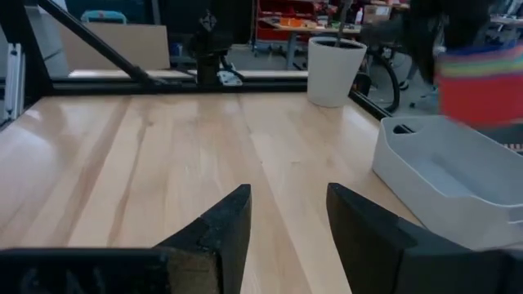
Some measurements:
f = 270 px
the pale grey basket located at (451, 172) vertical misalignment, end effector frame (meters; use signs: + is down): 0.129
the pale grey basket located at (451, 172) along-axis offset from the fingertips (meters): 0.293
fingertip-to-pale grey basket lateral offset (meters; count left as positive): -0.295
